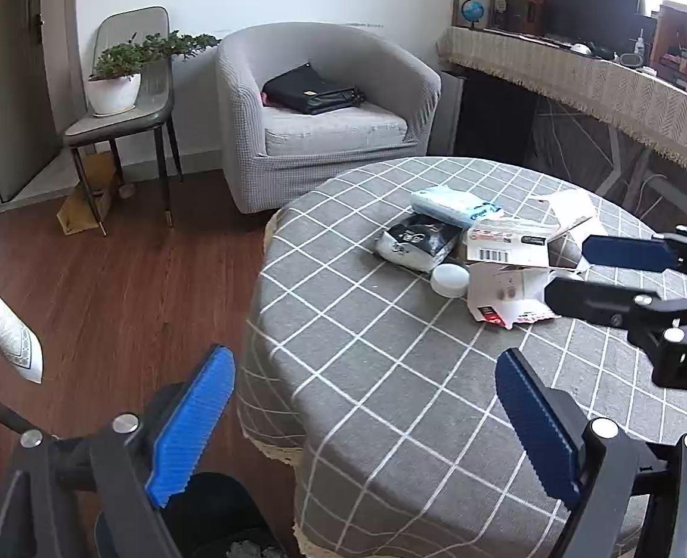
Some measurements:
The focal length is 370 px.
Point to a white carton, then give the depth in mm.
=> (508, 251), 269 millimetres
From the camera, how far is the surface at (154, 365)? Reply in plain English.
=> From the viewpoint of this photo, the surface at (154, 365) is 811 millimetres away.
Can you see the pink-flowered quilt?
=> no
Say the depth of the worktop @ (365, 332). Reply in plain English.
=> Along the camera's viewing axis, the worktop @ (365, 332) is 246 millimetres out.
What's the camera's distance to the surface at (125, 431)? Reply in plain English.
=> The camera is separated from the surface at (125, 431) by 69 millimetres.
